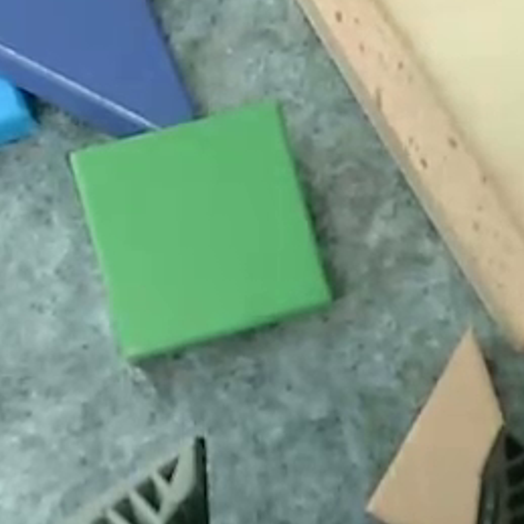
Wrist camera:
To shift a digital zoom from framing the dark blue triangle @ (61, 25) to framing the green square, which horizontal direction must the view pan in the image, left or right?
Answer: right
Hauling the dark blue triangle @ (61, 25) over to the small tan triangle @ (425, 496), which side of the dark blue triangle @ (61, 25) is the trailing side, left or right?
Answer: left
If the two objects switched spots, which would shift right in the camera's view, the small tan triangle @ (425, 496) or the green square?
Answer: the green square
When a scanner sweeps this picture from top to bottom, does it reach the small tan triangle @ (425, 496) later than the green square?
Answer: yes
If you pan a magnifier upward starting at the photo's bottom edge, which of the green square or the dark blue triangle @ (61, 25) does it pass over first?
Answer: the green square
